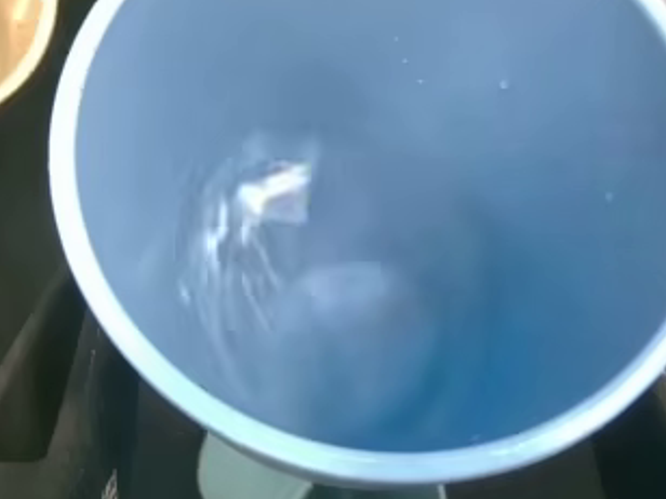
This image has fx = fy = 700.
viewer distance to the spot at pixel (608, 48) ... 97 mm
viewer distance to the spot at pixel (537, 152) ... 114 mm
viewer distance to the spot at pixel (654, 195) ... 92 mm
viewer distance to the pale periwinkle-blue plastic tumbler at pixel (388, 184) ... 135 mm
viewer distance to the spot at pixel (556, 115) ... 109 mm
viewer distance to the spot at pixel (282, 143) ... 129 mm
